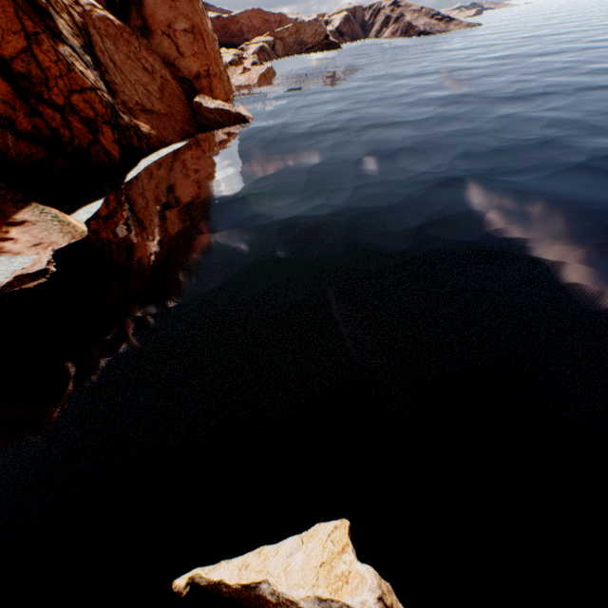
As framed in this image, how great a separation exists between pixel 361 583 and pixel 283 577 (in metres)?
1.28

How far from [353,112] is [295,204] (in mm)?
20279

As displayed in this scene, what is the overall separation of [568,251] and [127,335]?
52.1 ft

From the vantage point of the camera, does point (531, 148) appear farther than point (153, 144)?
No

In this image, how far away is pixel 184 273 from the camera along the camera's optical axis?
12641 mm

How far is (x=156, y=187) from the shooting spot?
20.4 meters

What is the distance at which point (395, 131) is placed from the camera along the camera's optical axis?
24.1m

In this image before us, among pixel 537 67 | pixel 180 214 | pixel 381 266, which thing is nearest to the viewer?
pixel 381 266

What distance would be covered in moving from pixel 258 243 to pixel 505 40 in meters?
83.9

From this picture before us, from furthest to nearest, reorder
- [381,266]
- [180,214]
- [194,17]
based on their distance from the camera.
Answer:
[194,17], [180,214], [381,266]

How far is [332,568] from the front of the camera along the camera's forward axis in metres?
4.91

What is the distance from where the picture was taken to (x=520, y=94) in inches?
1125

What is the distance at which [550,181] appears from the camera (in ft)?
49.9

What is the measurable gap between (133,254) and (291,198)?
336 inches

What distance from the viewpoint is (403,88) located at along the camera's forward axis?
36.5 m

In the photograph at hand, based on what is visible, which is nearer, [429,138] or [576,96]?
[429,138]

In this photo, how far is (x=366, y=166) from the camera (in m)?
19.2

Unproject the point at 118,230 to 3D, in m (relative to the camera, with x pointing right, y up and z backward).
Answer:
(-9.91, 3.93, -16.22)

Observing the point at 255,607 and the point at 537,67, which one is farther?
the point at 537,67

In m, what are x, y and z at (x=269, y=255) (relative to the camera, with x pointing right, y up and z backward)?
(-1.47, 2.08, -12.92)

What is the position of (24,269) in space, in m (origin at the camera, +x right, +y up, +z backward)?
(-12.83, 1.59, -13.95)

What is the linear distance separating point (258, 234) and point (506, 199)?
11.7 metres

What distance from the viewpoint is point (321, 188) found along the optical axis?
1742cm
